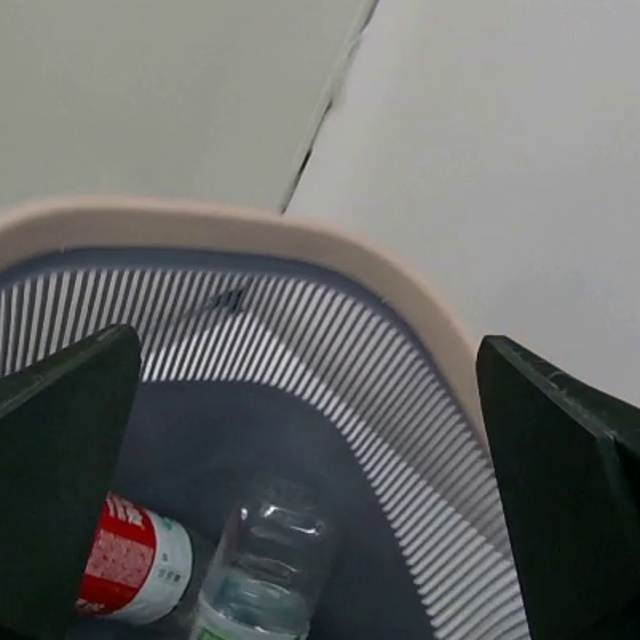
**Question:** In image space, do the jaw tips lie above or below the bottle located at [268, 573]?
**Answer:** above

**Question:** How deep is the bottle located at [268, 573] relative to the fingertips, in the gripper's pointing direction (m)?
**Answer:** 0.017 meters

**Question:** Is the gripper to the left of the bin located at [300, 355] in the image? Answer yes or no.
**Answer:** no

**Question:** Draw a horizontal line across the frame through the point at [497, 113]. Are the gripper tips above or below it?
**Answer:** below

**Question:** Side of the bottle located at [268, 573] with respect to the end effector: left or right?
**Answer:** left

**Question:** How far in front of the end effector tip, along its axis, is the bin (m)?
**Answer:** 0.123 meters

